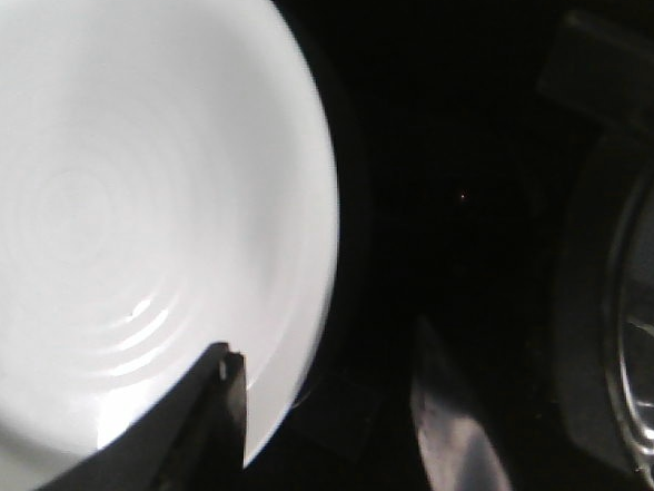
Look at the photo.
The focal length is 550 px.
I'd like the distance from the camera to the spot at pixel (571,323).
~138 mm
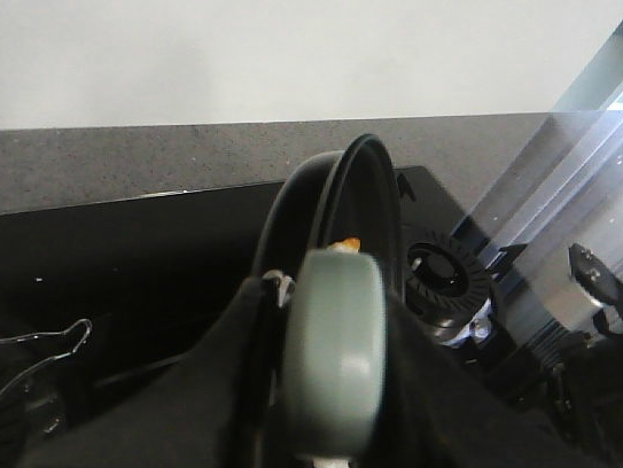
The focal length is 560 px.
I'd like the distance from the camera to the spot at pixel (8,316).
~374 mm
